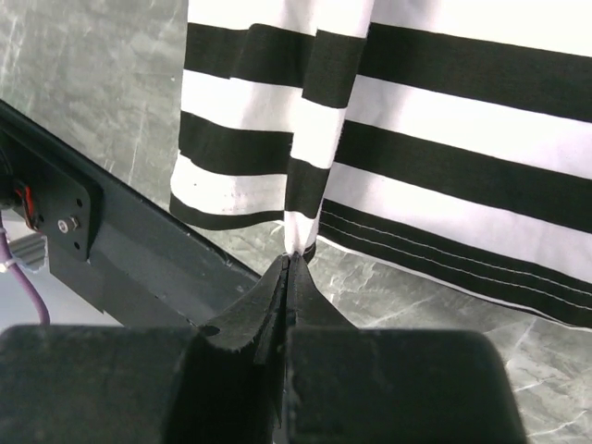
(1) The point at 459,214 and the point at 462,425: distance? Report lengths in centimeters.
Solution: 13.2 cm
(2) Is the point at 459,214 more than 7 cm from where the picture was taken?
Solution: Yes
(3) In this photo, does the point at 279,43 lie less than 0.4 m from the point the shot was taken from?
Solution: Yes
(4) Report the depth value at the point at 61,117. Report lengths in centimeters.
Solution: 24.5 cm
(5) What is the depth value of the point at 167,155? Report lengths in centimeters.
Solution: 21.5 cm
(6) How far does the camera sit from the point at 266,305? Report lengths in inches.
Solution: 3.6 in
